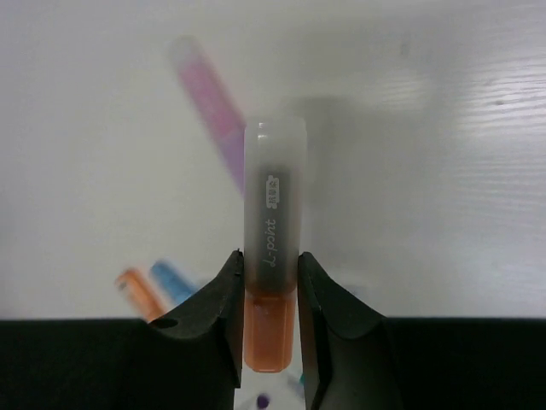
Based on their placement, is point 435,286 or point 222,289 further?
point 435,286

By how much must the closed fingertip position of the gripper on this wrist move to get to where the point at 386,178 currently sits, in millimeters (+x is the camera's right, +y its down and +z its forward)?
(68, -40, 56)

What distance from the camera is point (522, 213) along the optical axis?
0.18 meters

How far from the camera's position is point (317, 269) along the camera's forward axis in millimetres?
118

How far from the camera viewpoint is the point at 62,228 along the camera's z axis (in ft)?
1.17

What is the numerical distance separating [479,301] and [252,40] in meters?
0.22

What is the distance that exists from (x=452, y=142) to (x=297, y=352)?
20.1 cm

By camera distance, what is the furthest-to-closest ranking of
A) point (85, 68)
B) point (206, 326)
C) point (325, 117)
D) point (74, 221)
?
point (74, 221)
point (85, 68)
point (325, 117)
point (206, 326)

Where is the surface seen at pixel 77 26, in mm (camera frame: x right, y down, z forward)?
(-159, -144, 261)

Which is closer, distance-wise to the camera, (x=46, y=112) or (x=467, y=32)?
(x=467, y=32)

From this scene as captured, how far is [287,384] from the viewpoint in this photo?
0.978ft

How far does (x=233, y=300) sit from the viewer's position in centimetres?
9.1

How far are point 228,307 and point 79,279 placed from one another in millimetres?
362

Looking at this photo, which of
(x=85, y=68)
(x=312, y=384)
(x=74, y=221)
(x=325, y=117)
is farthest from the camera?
(x=74, y=221)

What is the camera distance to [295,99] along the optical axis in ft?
0.69

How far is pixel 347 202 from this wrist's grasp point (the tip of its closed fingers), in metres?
0.09

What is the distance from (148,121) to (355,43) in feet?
0.54

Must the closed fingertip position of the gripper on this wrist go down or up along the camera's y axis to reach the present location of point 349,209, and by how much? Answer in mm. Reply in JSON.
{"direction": "up", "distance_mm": 21}

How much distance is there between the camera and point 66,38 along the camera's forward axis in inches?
10.63

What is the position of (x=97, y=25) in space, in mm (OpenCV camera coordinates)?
(-139, -140, 254)

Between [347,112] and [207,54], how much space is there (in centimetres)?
10.3

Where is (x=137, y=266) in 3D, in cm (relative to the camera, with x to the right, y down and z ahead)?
(-13.8, 5.6, 32.6)

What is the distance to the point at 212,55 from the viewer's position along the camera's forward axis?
0.23 metres

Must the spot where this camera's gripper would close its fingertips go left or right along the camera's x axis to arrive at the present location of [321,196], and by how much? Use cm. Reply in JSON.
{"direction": "right", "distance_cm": 3.1}

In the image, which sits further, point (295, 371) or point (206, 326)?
point (295, 371)

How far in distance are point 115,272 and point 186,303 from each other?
0.968ft

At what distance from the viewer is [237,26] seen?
0.21 meters
